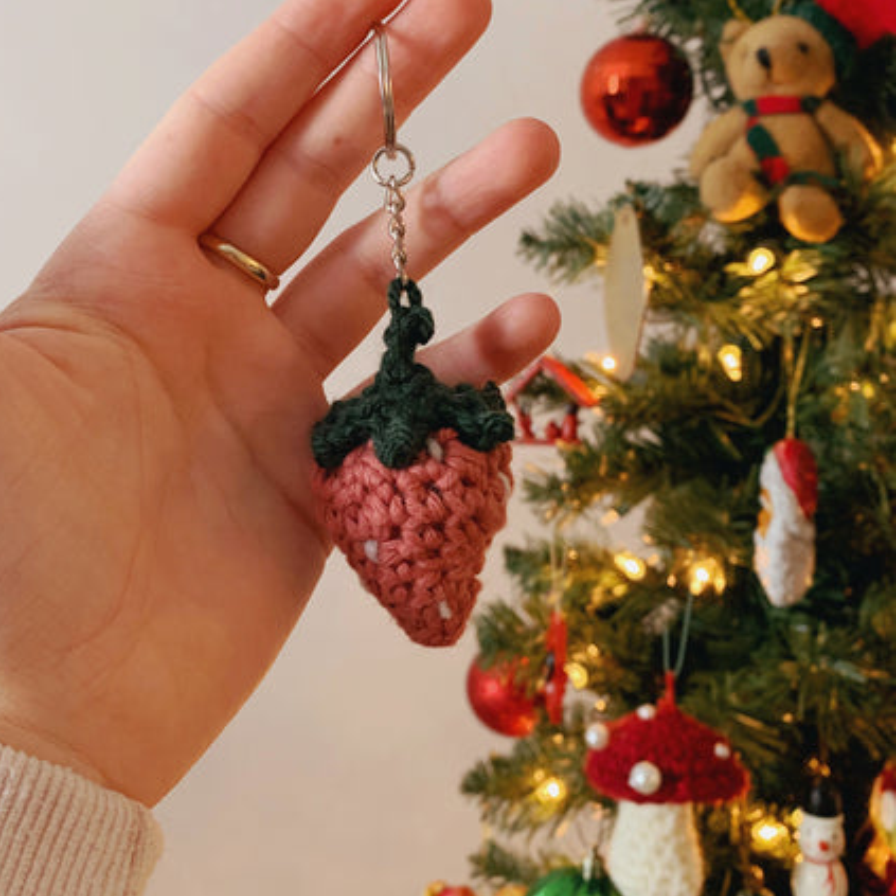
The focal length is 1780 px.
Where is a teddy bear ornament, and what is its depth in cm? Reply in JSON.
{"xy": [793, 111], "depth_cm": 68.2}
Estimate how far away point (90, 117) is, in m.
0.945
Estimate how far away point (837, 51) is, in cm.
68.5
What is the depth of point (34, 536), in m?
0.545
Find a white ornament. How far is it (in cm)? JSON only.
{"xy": [786, 522], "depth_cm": 66.8}
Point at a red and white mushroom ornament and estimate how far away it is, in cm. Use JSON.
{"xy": [659, 799], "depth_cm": 67.2}
